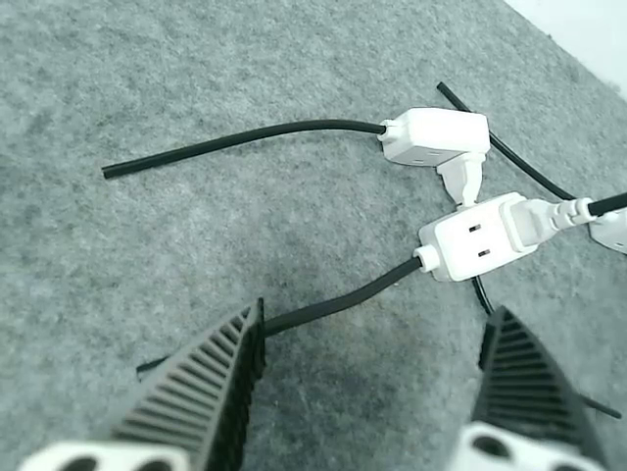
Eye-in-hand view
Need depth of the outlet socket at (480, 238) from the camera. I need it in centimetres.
~20 centimetres
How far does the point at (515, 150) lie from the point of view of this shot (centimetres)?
~29 centimetres
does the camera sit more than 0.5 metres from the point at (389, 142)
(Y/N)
N
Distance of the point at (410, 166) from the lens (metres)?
~0.23 metres
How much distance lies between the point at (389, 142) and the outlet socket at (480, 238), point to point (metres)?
~0.06 metres
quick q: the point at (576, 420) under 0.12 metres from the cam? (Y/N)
Y
